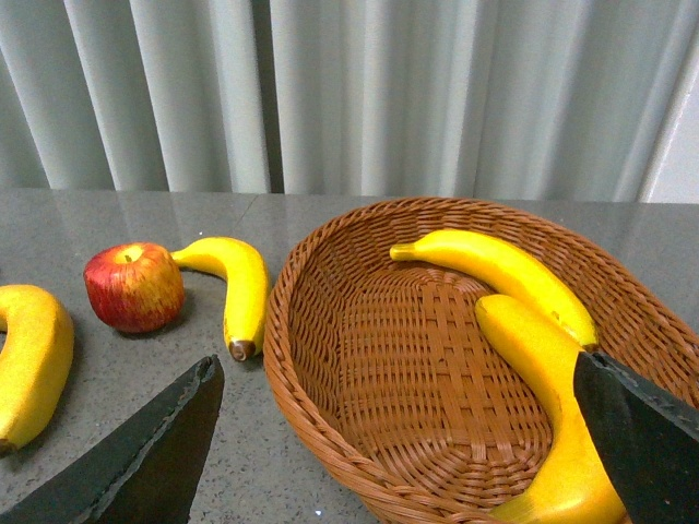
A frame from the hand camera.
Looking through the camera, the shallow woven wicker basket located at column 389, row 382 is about 29.8cm away.
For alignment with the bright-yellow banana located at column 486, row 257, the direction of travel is right.
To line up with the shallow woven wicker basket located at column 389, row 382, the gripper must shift right.
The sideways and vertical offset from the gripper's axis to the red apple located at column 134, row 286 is 17.2cm left and 10.7cm down.
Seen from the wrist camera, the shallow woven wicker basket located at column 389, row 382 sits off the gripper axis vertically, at 14.8cm down.
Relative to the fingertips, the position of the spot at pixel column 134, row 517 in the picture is lower.
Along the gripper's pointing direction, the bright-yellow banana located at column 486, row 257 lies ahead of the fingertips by 26.3cm.
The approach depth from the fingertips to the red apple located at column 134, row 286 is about 20.0cm.
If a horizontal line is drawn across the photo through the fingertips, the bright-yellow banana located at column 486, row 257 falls above it.
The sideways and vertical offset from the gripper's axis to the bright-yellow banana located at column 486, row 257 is 11.2cm right and 11.6cm down.
